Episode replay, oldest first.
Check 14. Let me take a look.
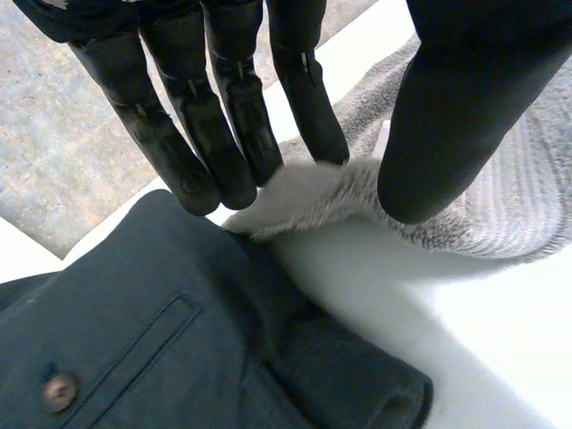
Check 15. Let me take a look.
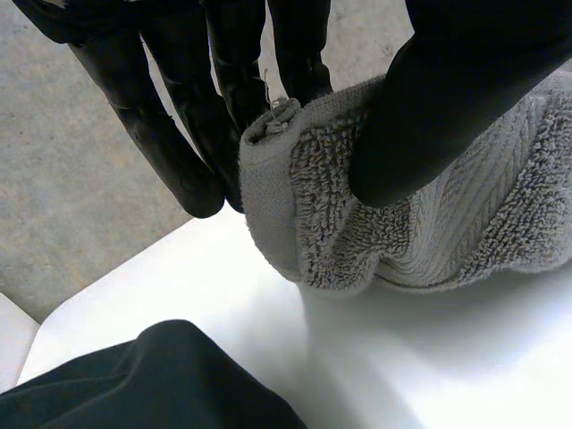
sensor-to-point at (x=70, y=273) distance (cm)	56.8
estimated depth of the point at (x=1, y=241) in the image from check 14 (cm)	52.8
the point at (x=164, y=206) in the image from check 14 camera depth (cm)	21.9
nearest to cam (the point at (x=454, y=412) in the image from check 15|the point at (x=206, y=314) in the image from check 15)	point at (x=454, y=412) in the image from check 15
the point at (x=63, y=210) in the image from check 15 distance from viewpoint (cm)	52.9
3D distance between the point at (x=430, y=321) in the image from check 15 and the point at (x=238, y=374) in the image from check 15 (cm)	13.1
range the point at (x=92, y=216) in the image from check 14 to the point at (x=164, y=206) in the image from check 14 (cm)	46.9
